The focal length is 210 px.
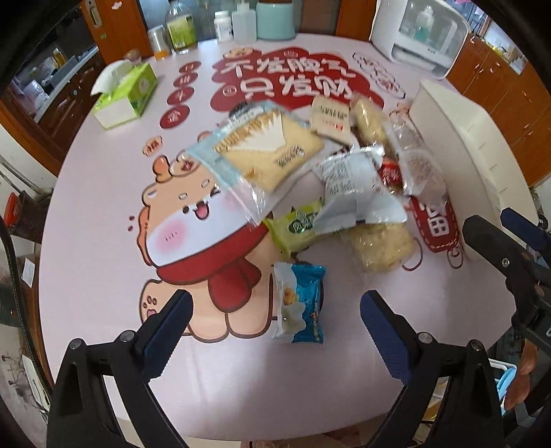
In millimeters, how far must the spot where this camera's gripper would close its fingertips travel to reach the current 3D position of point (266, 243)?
100

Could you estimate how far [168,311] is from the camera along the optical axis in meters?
0.085

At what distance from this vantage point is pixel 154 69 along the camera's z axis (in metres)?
0.369

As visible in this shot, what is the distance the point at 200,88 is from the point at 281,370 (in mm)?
466

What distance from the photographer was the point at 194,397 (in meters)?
0.171

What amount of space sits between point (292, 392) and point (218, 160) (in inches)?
10.69

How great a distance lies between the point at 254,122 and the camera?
0.238m

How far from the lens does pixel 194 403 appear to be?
16.8cm

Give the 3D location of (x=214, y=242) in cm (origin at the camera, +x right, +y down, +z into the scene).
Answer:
(-6.5, 1.0, 22.6)

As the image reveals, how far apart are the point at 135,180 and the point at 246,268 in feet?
0.688

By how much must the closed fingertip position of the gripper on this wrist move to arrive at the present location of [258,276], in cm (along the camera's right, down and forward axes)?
(-1.6, 1.0, 8.5)

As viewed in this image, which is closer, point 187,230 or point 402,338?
point 402,338

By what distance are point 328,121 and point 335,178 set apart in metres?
0.105

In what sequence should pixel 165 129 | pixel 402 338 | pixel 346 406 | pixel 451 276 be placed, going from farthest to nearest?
pixel 165 129 → pixel 451 276 → pixel 346 406 → pixel 402 338

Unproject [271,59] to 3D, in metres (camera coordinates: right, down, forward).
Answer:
(-0.005, -0.391, 0.357)

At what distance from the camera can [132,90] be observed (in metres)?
0.252

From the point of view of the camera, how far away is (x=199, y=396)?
0.172 meters

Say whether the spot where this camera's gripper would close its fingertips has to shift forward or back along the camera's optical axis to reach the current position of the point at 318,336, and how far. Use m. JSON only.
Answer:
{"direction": "forward", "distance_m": 0.052}

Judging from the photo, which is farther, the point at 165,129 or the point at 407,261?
the point at 165,129

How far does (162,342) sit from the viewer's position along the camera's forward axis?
0.236ft

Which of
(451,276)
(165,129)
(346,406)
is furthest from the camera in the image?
(165,129)

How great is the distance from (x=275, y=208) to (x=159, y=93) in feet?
1.200

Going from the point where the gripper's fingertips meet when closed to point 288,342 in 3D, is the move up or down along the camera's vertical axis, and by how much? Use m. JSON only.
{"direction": "down", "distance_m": 0.070}

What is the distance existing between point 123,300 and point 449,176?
1.612 ft

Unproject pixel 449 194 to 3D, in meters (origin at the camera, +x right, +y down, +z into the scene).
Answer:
(0.278, -0.061, 0.246)

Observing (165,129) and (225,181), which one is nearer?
(225,181)

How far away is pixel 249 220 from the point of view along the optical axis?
235 millimetres
